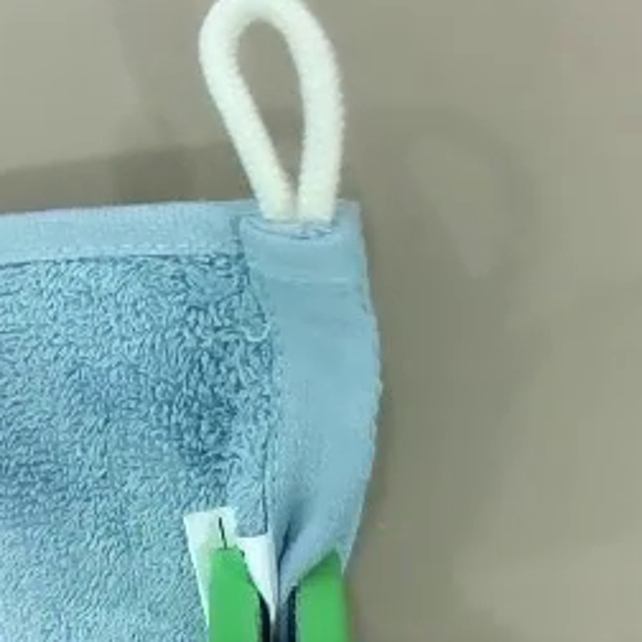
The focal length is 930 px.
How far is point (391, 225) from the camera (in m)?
0.145
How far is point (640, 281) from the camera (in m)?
0.146
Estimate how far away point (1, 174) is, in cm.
14.4
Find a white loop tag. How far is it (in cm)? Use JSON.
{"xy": [309, 199], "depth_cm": 12.8}
